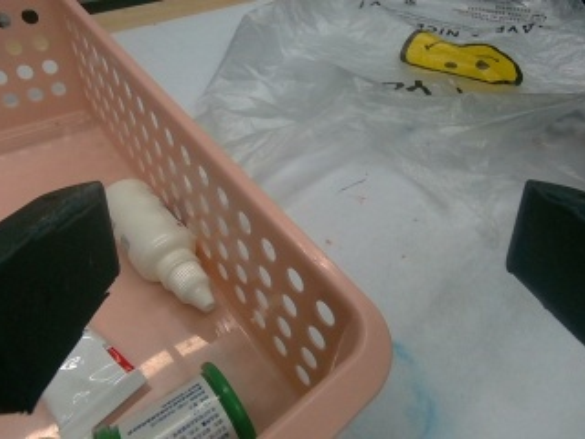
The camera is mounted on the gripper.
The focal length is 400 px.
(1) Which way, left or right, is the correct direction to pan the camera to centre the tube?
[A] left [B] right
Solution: A
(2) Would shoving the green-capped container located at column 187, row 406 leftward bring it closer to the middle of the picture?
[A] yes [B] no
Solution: B
